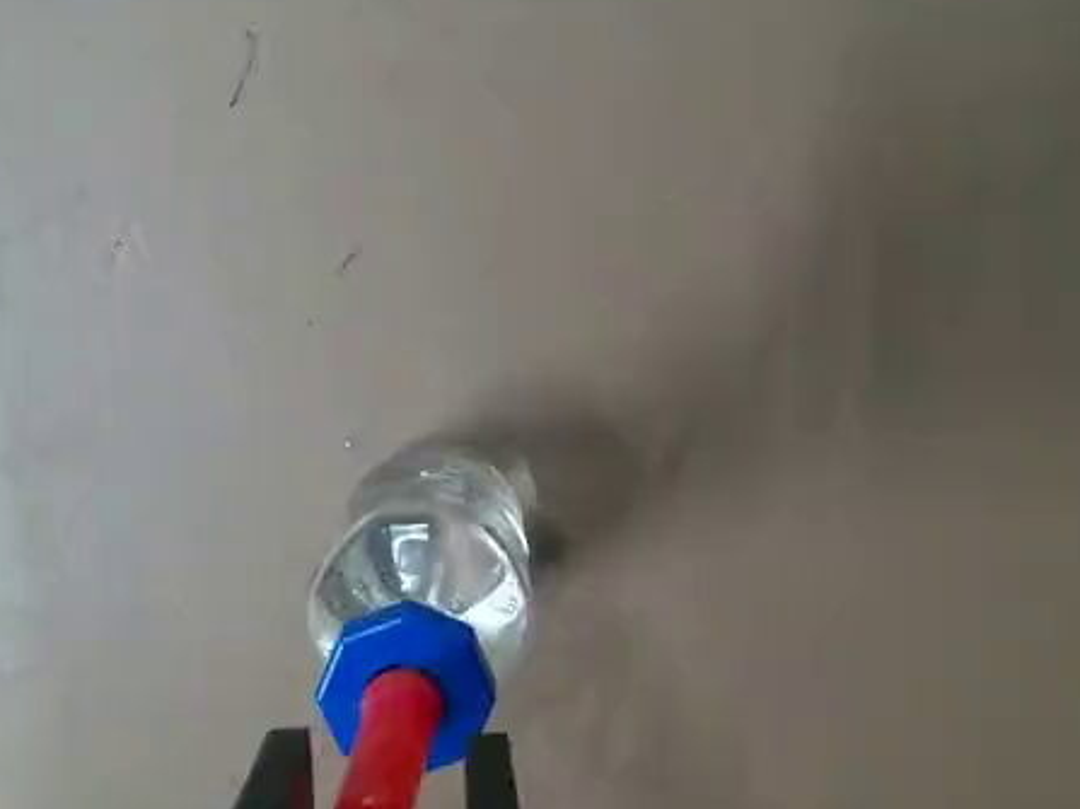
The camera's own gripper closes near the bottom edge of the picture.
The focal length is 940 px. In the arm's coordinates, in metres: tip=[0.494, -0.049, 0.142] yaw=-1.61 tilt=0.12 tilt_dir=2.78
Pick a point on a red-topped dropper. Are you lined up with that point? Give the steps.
Red-topped dropper: at (404, 701)
Spot straight below the gripper: (393, 764)
Error right in the image ≈ 0.000 m
Error up in the image ≈ 0.001 m
Image right, in the arm's axes = (cos(yaw), sin(yaw)) = (cos(-1.61), sin(-1.61)) = (-0.039, -0.999)
Image up, in the arm's axes = (-sin(yaw), cos(yaw)) = (0.999, -0.039)
Move = error right × image right + error up × image up = 0.000 × (-0.039, -0.999) + 0.001 × (0.999, -0.039) = (0.001, 0.000) m
New position = tip + move = (0.494, -0.049) + (0.001, 0.000) = (0.495, -0.049) m
Distance to move = √(0.001² + 0.000²) = 0.001 m
Lined up (within 0.02 m)? 0.001 < 0.02, so yes
